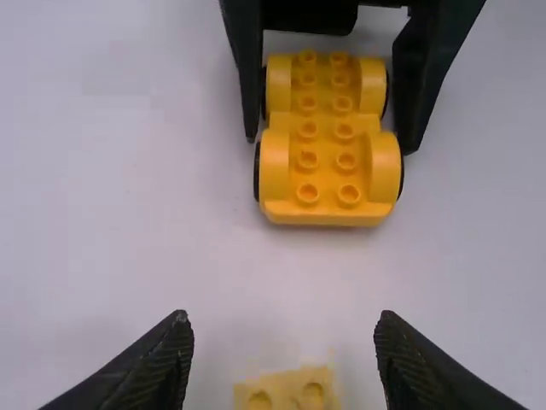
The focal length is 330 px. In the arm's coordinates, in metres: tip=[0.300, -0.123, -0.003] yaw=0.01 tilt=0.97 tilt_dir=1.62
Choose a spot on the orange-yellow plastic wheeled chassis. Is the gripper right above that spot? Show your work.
Orange-yellow plastic wheeled chassis: pixel (324, 145)
Going straight down, the gripper lands at: (288, 345)
Offset right in the picture ≈ 0.018 m
Offset up in the picture ≈ 0.075 m
Picture right, in the arm's axes = (cos(yaw), sin(yaw)) = (cos(0.01), sin(0.01)) = (1.000, 0.010)
Picture up, in the arm's axes = (-sin(yaw), cos(yaw)) = (-0.010, 1.000)
Move = offset right × picture right + offset up × picture up = 0.018 × (1.000, 0.010) + 0.075 × (-0.010, 1.000) = (0.017, 0.075) m
New position = tip + move = (0.300, -0.123) + (0.017, 0.075) = (0.317, -0.048) m
Length of the move = √(0.017² + 0.075²) = 0.077 m
Lined up (within 0.02 m)? 0.077 ≥ 0.02, so no
